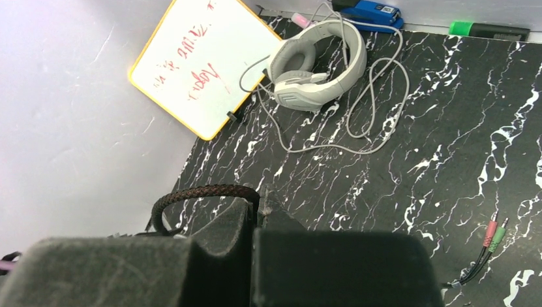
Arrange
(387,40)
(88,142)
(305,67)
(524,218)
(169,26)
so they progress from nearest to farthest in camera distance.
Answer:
1. (524,218)
2. (387,40)
3. (305,67)
4. (169,26)
5. (88,142)

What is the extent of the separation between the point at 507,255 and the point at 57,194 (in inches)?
38.45

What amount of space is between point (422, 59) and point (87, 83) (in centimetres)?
75.6

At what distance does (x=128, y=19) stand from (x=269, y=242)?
0.834 metres

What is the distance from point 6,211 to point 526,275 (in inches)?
41.39

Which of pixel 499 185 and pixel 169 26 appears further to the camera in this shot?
pixel 169 26

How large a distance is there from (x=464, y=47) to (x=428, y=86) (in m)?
0.076

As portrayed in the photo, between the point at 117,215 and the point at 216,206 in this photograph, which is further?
the point at 117,215

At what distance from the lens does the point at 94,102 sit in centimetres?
73.5

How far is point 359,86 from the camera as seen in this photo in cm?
55.4

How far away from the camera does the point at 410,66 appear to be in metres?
0.495

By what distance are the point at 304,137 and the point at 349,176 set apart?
0.142 m

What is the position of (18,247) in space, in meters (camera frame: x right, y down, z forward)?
(-0.687, 0.257, 0.767)

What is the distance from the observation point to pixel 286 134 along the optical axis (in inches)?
25.79

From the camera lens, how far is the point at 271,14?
32.26 inches

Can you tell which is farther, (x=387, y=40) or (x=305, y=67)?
(x=305, y=67)

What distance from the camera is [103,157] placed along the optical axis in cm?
80.2

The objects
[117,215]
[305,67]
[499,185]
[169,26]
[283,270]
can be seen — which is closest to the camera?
[283,270]

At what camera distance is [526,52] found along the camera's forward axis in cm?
38.7

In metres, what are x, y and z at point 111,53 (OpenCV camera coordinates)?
(-0.402, -0.251, 0.715)

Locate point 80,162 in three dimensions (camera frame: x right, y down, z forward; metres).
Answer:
(-0.521, 0.024, 0.771)

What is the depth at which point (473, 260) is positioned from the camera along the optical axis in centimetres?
36.7

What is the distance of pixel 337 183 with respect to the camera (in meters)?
0.533
